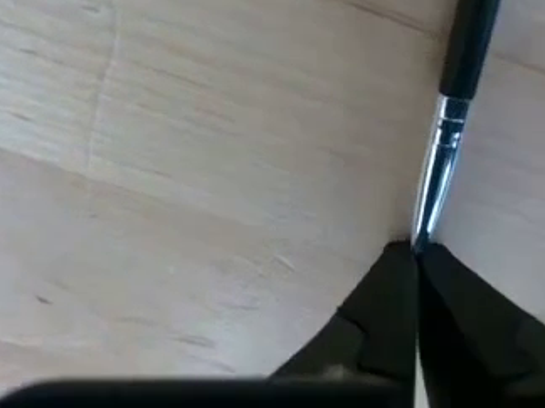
Which of the thin dark brush at (468, 36) and the point at (9, 151) is at the front, depth-wise? thin dark brush at (468, 36)
If I'm looking through this camera, how far away is the point at (2, 351) (cm)? Number only. 12.6
Checking: how far is the point at (493, 296) from my camera right now (cm)? Number only. 7.6
Kindly provide the distance between the thin dark brush at (468, 36) and the point at (224, 78). Use cm. Number only. 4.1
does the point at (224, 78) sit further than 4cm away from the lens
Write 1 for yes and 0 for no. 1
what is distance of the point at (478, 195) to the camera
Use cm. Number only. 9.7
The point at (2, 351) from the point at (160, 41), distance (cm)? Number only. 7.7
Please determine how far apart the point at (478, 195) and the point at (493, 296) are. Use cm. Number only. 2.6
